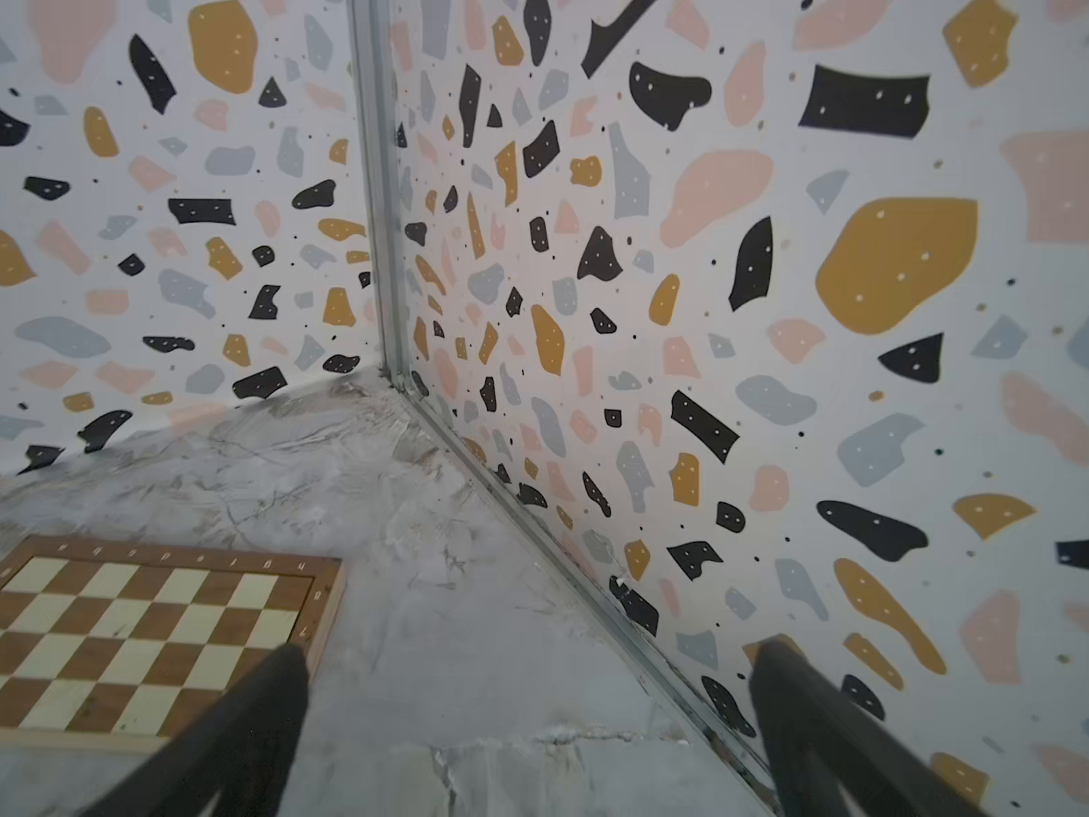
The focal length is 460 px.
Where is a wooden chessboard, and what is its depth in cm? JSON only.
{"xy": [99, 639], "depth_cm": 30.2}
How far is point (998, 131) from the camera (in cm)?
17.2
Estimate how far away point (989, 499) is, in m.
0.203
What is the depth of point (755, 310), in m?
0.260
